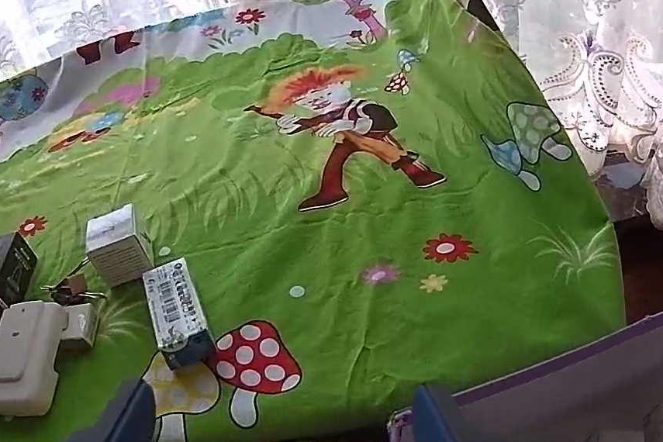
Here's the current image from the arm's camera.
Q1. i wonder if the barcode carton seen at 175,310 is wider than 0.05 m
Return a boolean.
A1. false

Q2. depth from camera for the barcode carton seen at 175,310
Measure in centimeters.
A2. 29.6 cm

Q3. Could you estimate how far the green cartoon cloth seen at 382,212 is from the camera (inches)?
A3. 14.0 in

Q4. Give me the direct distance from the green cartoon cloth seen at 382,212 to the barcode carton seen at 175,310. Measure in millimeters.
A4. 170 mm

